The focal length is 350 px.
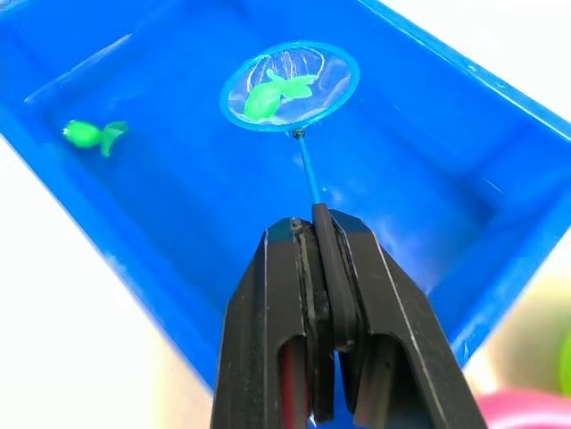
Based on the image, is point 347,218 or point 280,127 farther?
point 280,127

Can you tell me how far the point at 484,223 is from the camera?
0.199 meters

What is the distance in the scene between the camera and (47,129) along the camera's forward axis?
0.224 metres

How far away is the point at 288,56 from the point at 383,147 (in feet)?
0.262

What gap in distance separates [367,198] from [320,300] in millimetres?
154

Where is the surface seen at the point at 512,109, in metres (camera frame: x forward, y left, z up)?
(0.162, -0.107, 0.048)

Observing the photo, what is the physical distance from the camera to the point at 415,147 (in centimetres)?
21.7

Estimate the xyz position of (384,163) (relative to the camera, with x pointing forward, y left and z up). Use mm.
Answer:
(216, -62, 30)

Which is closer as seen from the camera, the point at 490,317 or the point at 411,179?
the point at 490,317

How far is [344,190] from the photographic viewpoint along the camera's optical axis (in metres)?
0.211

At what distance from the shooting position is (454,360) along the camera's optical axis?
54 mm

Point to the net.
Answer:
(290, 86)

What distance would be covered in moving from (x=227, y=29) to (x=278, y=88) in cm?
10.6

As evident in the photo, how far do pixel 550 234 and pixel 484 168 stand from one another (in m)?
0.066

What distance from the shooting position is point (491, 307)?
12.6 cm

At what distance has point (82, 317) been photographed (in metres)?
0.201

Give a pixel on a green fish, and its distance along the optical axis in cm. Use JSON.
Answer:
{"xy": [268, 97], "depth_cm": 19.2}

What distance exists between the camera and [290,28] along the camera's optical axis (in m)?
0.245
